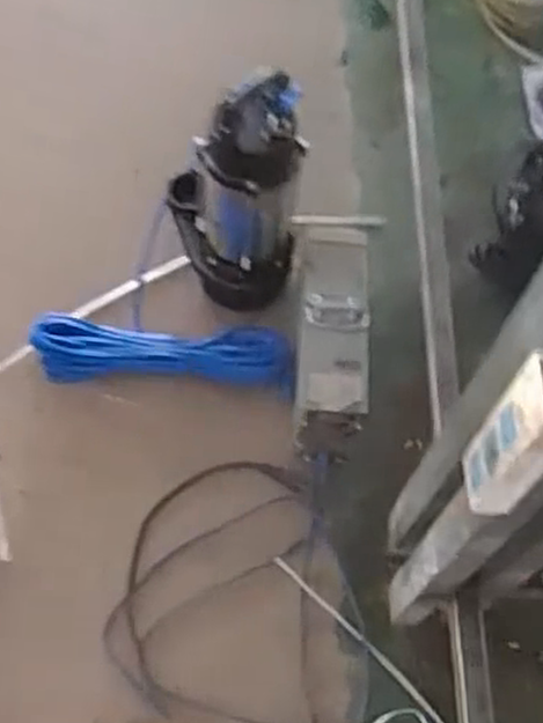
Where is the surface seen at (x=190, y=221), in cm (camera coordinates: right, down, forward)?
(-12.2, -20.9, 131.3)

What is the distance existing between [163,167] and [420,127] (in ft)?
1.353

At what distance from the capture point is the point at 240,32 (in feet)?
5.047

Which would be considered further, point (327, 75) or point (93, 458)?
point (327, 75)

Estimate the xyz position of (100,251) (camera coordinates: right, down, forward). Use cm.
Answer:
(-27.4, -17.5, 139.5)

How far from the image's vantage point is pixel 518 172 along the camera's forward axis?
55.23 inches

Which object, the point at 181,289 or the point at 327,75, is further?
the point at 327,75

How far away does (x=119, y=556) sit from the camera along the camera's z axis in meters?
1.150

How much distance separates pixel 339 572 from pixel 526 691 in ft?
1.038

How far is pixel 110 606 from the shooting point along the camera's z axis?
3.680 feet

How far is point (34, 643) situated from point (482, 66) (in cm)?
127.9

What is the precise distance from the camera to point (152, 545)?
1.161m

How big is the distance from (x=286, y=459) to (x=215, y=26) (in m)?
0.823

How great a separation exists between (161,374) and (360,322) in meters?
0.300

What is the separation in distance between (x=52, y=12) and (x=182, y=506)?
107.6 cm

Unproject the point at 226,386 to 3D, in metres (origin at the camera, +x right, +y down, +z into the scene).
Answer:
(-0.065, 0.037, 1.249)

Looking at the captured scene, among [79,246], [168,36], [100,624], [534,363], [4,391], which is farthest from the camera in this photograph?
[168,36]

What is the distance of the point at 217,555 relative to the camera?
116.7cm

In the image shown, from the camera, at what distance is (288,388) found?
124.2 centimetres

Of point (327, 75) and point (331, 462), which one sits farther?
point (327, 75)

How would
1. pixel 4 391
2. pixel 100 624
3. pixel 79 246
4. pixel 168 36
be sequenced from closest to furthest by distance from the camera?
pixel 100 624 → pixel 4 391 → pixel 79 246 → pixel 168 36

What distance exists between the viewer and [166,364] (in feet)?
4.140

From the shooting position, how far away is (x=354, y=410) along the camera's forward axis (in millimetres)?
1144
